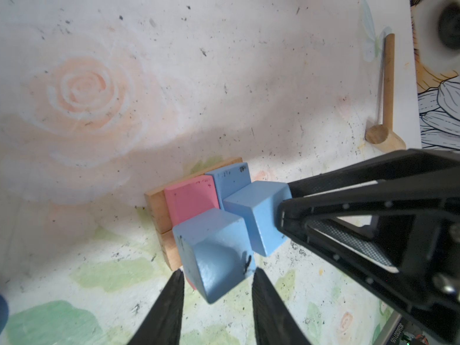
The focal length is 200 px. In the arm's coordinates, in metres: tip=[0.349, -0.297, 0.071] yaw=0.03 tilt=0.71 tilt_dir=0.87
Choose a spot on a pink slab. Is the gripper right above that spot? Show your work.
Pink slab: pixel (191, 201)
Spot straight below the gripper: (217, 283)
Offset right in the image ~ -0.002 m
Offset up in the image ~ 0.034 m
Image right, in the arm's axes = (cos(yaw), sin(yaw)) = (cos(0.03), sin(0.03)) = (1.000, 0.030)
Image up, in the arm's axes = (-sin(yaw), cos(yaw)) = (-0.030, 1.000)
Move = offset right * image right + offset up * image up = -0.002 * (1.000, 0.030) + 0.034 * (-0.030, 1.000) = (-0.003, 0.034) m
Target = tip + move = (0.349, -0.297) + (-0.003, 0.034) = (0.346, -0.263) m
Length of the move = sqrt((-0.003)**2 + 0.034**2) = 0.034 m
Lined up (within 0.02 m)? 0.034 >= 0.02, so no
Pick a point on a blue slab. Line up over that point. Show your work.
Blue slab: pixel (231, 179)
Spot straight below the gripper: (217, 283)
Offset right in the image ~ 0.025 m
Offset up in the image ~ 0.046 m
Image right, in the arm's axes = (cos(yaw), sin(yaw)) = (cos(0.03), sin(0.03)) = (1.000, 0.030)
Image up, in the arm's axes = (-sin(yaw), cos(yaw)) = (-0.030, 1.000)
Move = offset right * image right + offset up * image up = 0.025 * (1.000, 0.030) + 0.046 * (-0.030, 1.000) = (0.024, 0.047) m
Target = tip + move = (0.349, -0.297) + (0.024, 0.047) = (0.373, -0.250) m
Length of the move = sqrt(0.024**2 + 0.047**2) = 0.053 m
Lined up already (within 0.02 m)? 0.053 >= 0.02, so no
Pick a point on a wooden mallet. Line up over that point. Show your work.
Wooden mallet: pixel (385, 91)
Spot straight below the gripper: (217, 283)
Offset right in the image ~ 0.326 m
Offset up in the image ~ 0.172 m
Image right, in the arm's axes = (cos(yaw), sin(yaw)) = (cos(0.03), sin(0.03)) = (1.000, 0.030)
Image up, in the arm's axes = (-sin(yaw), cos(yaw)) = (-0.030, 1.000)
Move = offset right * image right + offset up * image up = 0.326 * (1.000, 0.030) + 0.172 * (-0.030, 1.000) = (0.321, 0.182) m
Target = tip + move = (0.349, -0.297) + (0.321, 0.182) = (0.670, -0.115) m
Length of the move = sqrt(0.321**2 + 0.182**2) = 0.369 m
Lined up already (within 0.02 m)? 0.369 >= 0.02, so no
